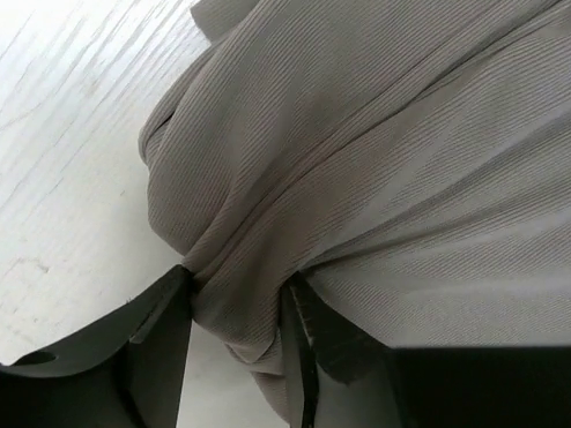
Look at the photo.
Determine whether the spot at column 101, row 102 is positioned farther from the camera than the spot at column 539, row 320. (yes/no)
no
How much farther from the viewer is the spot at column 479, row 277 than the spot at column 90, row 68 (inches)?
1.0
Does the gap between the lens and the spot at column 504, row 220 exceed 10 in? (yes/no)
no
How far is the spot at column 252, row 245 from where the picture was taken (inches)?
5.3
